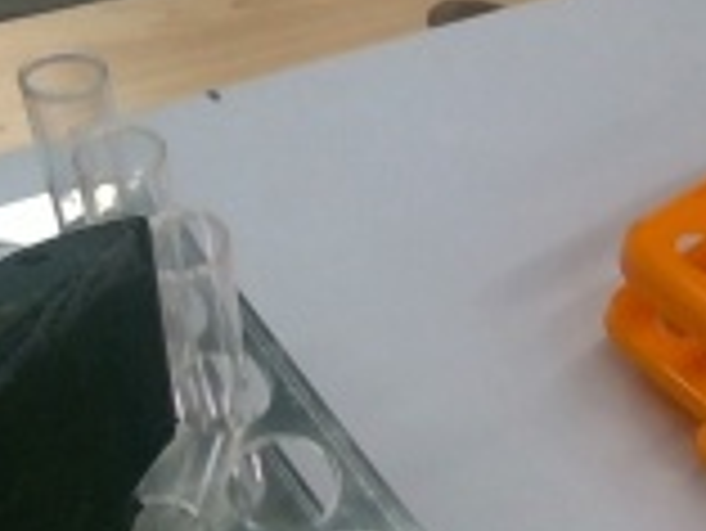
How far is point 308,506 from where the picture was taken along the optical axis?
0.566 ft

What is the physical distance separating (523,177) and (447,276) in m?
0.06

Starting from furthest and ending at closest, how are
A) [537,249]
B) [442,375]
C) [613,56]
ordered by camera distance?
[613,56] → [537,249] → [442,375]

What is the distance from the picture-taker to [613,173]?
0.36 m

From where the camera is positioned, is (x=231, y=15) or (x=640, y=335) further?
(x=231, y=15)

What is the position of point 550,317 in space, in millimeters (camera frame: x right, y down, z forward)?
(63, 17, 306)

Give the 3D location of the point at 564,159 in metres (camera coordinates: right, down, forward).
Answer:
(0.081, -0.040, 0.363)

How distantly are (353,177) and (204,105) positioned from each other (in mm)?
63

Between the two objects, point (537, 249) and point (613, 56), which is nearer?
point (537, 249)

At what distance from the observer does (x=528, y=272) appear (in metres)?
0.32

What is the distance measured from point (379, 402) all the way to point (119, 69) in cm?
20.3

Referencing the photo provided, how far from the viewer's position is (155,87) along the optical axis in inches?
15.92

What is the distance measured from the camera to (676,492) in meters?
0.26

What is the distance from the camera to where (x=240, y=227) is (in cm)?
32.4

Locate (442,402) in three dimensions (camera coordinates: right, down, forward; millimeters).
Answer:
(27, 39, 280)

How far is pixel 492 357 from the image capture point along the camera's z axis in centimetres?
29.3

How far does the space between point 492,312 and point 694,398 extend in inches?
2.78

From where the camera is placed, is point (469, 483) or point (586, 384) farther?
point (586, 384)

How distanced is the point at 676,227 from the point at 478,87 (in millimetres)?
143

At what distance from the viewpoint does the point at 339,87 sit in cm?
38.2

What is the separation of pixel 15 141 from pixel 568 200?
199 mm

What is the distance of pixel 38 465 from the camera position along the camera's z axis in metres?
0.07

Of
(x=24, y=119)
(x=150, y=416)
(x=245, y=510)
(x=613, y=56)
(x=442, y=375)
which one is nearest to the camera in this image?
(x=150, y=416)
